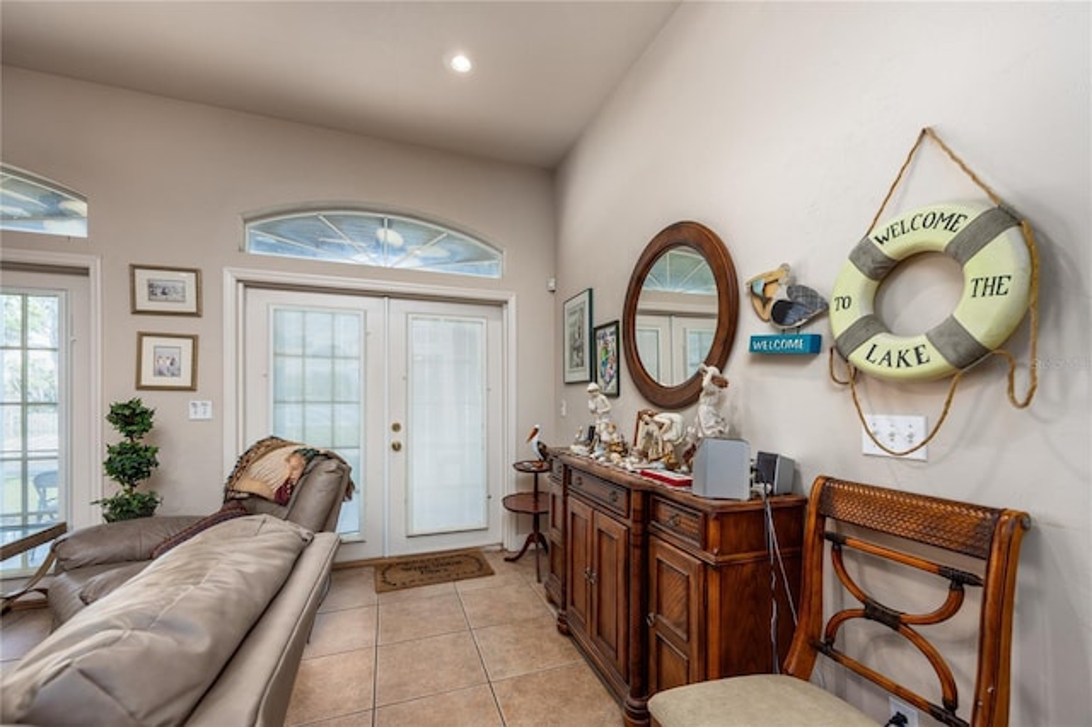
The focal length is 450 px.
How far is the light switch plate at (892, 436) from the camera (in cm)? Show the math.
Edges: (861, 435), (926, 435)
Physical size ≈ 17.8 cm
Size in the image = 926 − 861 = 65 px
Depth = focal length × physical size / size in the image = 450 × 17.8 / 65 = 123.2 cm
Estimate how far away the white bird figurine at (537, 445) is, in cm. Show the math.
Edges: (533, 425), (545, 461)
Physical size ≈ 27.8 cm
Size in the image = √((545 − 533)² + (461 − 425)²) = 38 px
Depth = focal length × physical size / size in the image = 450 × 27.8 / 38 = 329.2 cm
